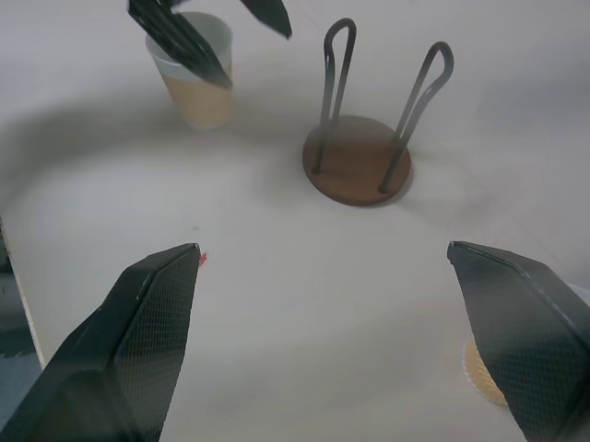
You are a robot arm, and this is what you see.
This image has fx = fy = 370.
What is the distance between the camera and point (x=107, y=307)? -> 67 millimetres
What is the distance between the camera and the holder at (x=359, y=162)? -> 354 millimetres
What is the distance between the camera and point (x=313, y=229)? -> 323 millimetres
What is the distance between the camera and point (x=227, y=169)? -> 348 millimetres
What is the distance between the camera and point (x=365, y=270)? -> 307 millimetres
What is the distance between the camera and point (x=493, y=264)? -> 81 millimetres
